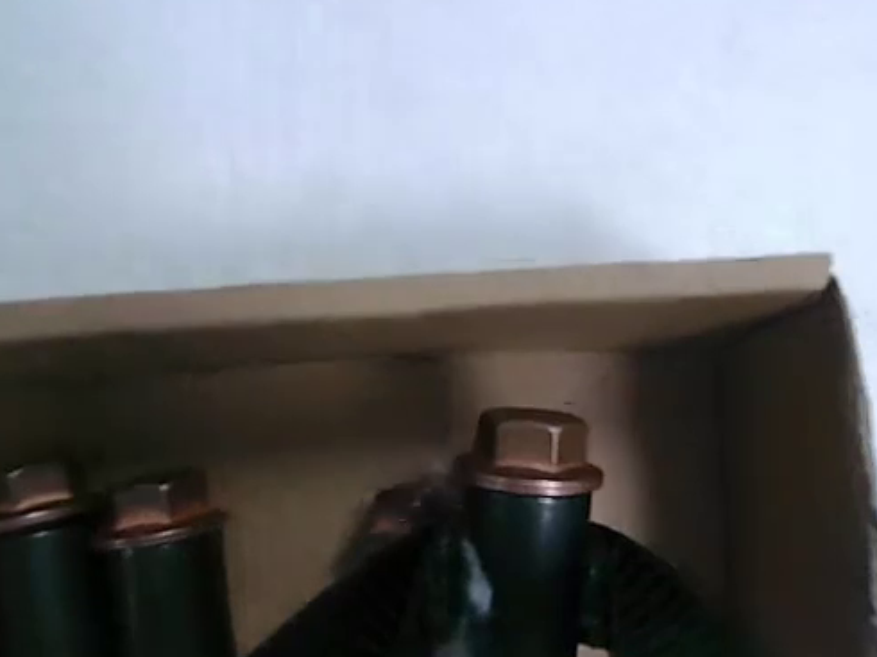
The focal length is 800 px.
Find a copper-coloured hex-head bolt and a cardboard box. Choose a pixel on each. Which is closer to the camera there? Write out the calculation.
Copper-coloured hex-head bolt: pixel (528, 450), depth ≈ 12.0 cm
Cardboard box: pixel (711, 376), depth ≈ 15.8 cm
Comparison: 12.0 < 15.8
Answer: copper-coloured hex-head bolt
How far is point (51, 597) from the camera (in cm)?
13.2
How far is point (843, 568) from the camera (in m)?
0.12
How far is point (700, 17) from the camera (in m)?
0.17
